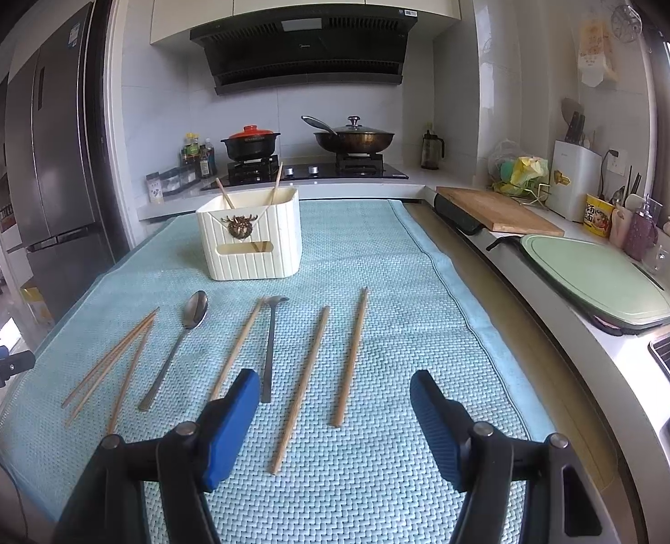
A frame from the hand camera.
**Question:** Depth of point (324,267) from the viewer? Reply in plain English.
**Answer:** The camera is 19.2 inches from point (324,267).

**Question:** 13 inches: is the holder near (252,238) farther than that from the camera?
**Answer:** Yes

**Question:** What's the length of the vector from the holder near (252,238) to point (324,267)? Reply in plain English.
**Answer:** Approximately 5.3 inches.

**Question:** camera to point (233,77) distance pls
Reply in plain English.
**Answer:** Point (233,77) sits about 40.7 inches away.

